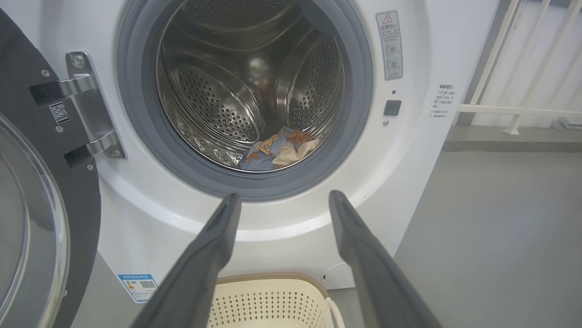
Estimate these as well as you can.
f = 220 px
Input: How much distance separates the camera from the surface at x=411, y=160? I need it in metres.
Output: 0.345 metres
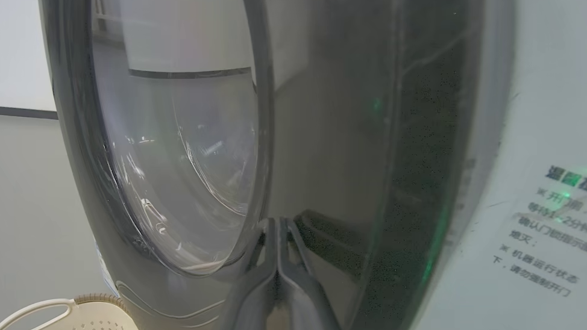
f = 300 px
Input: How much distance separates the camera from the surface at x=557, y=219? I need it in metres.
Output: 0.101 metres
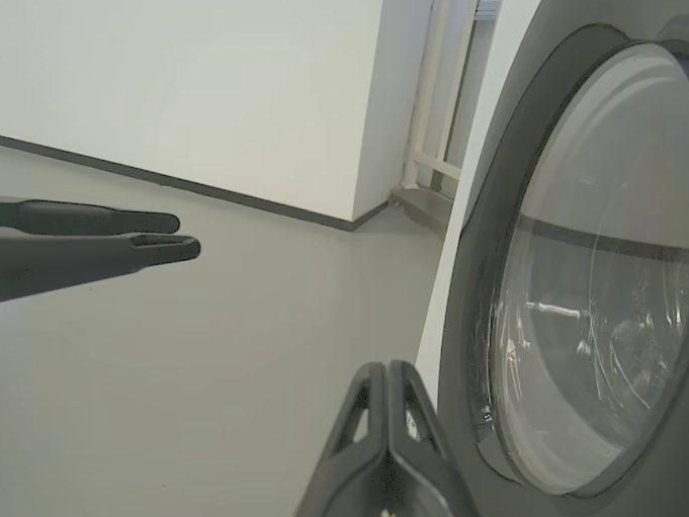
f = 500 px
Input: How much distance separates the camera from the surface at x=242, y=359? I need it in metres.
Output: 0.961 metres
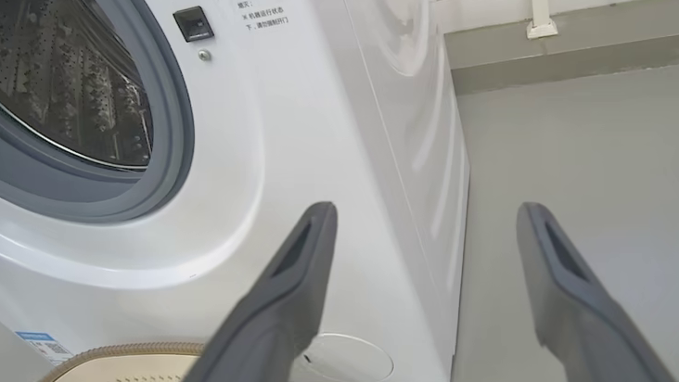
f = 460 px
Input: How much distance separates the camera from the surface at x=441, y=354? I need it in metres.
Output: 0.489 metres
